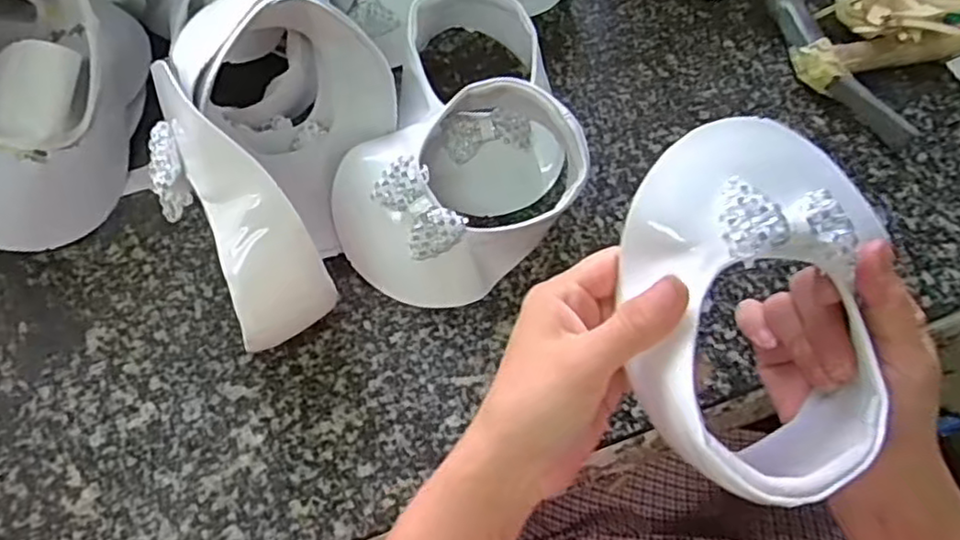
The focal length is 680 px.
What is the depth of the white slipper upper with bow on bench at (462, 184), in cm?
39.5
